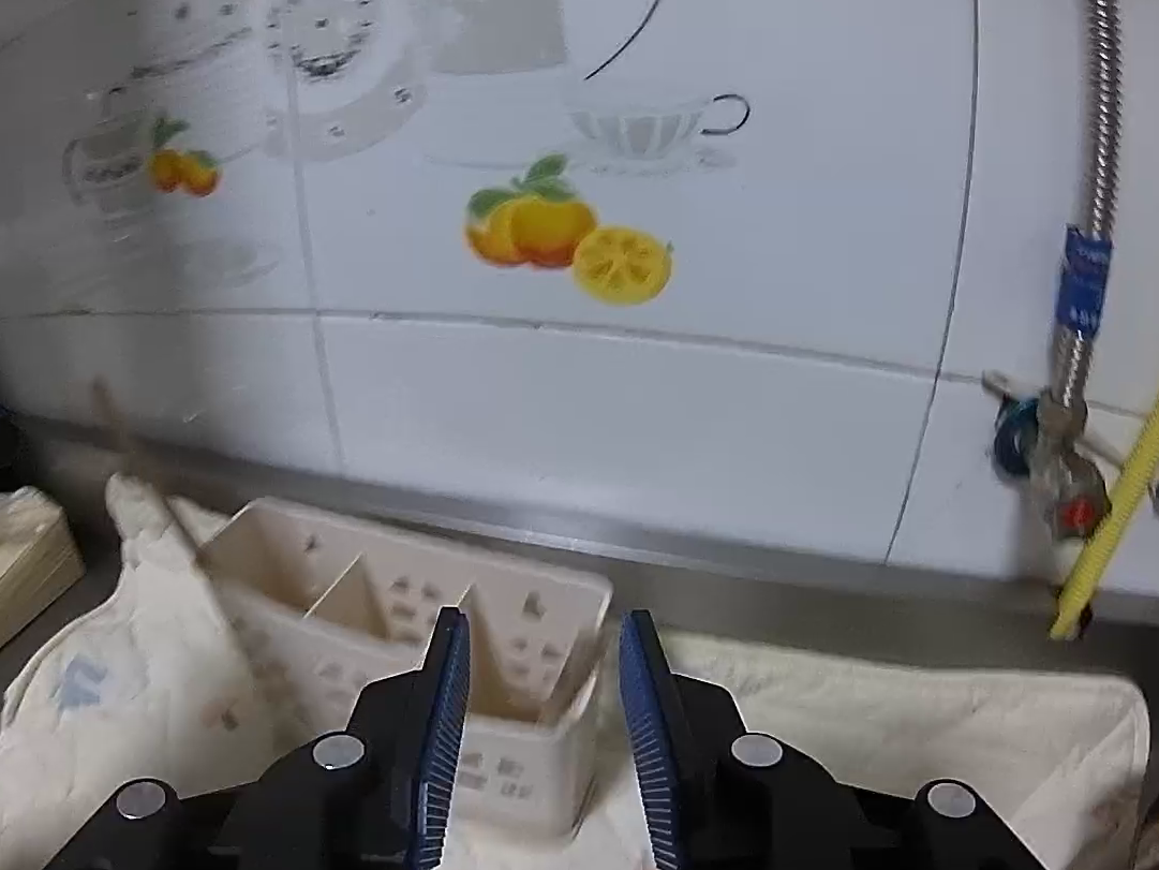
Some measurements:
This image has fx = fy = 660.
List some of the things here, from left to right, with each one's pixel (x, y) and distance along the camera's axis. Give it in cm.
1. wooden chopstick: [136, 462]; 44.1 cm
2. beige plastic utensil holder: [324, 606]; 30.6 cm

